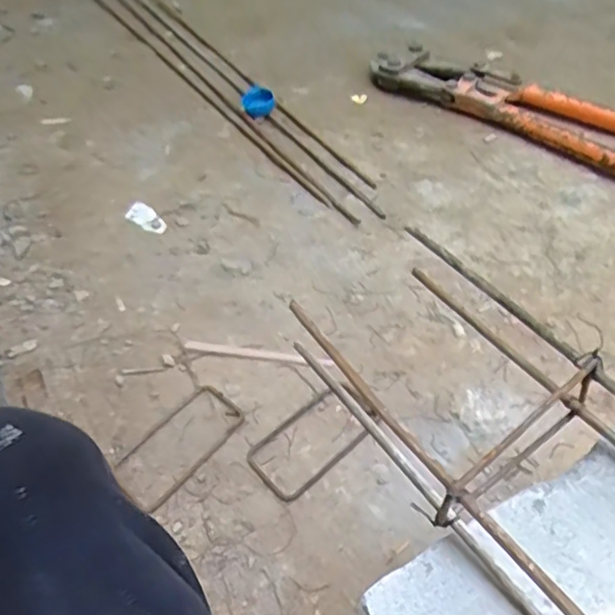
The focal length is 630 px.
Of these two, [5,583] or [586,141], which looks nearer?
[5,583]

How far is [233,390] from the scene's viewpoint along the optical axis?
728 mm

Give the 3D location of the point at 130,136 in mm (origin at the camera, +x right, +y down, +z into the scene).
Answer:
(-302, -291, 1074)

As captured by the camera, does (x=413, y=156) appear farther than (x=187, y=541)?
Yes

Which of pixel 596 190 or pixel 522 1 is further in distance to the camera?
pixel 522 1

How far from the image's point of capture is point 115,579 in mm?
261

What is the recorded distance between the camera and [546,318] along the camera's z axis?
0.77 m

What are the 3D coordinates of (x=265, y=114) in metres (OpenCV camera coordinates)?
(-0.071, -0.330, 1.076)

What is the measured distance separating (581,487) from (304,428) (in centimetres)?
31.6

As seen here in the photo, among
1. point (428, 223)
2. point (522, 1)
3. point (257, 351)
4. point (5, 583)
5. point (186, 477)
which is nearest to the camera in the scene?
point (5, 583)

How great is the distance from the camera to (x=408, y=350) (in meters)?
0.75

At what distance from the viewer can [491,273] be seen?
818mm

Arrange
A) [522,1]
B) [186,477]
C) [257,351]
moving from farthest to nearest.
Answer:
[522,1] → [257,351] → [186,477]

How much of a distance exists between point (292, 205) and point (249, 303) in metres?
0.19

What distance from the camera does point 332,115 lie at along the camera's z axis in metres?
1.08

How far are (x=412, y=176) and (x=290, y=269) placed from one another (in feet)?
0.82

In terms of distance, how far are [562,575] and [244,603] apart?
303 millimetres

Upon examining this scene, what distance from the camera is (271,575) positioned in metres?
0.60

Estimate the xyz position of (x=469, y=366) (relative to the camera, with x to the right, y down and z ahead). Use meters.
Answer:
(0.185, 0.067, 0.720)

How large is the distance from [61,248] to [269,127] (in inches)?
15.43

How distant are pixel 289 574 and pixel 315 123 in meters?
0.73

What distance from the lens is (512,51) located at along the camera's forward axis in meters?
1.14

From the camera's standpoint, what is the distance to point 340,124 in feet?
3.50
